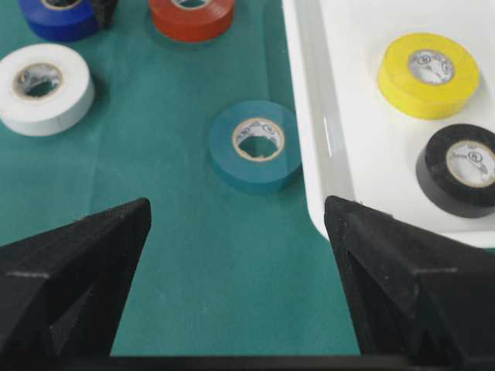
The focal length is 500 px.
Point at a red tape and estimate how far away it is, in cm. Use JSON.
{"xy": [189, 25], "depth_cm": 40.4}
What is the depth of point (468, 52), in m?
0.389
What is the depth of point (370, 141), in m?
0.372
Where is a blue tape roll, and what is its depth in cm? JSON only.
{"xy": [248, 119], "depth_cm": 36.2}
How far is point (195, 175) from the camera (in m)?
0.356
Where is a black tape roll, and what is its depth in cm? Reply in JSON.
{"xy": [456, 162], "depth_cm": 35.3}
